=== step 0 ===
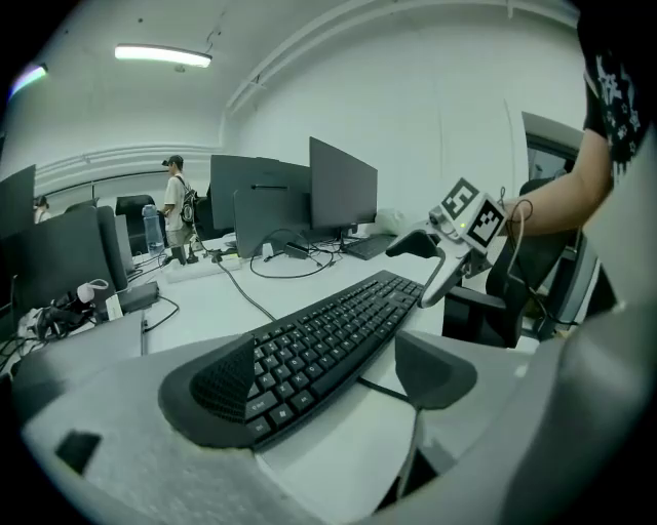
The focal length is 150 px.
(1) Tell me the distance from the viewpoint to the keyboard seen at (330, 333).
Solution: 0.209 m.
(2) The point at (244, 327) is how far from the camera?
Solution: 0.235 m.
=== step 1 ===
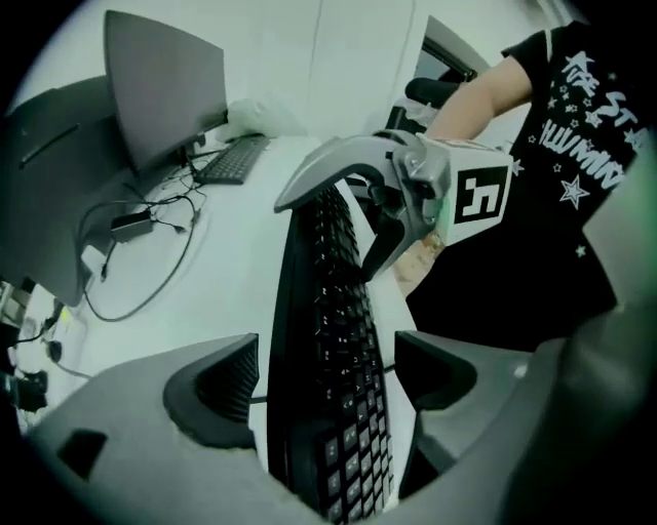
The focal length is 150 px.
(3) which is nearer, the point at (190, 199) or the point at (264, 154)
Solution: The point at (190, 199) is nearer.
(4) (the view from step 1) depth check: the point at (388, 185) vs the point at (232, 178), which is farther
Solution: The point at (232, 178), it's more distant.
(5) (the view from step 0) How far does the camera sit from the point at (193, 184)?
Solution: Close to 2.005 m.
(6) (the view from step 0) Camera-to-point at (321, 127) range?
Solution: I'd say 1.350 m.
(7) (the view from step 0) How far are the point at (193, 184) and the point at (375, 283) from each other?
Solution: They're about 3.243 m apart.
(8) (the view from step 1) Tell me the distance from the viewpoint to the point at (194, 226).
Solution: Depth: 0.239 m.
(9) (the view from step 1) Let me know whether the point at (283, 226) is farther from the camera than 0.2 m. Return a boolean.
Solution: True
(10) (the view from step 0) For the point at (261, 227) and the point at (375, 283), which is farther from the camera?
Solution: the point at (261, 227)
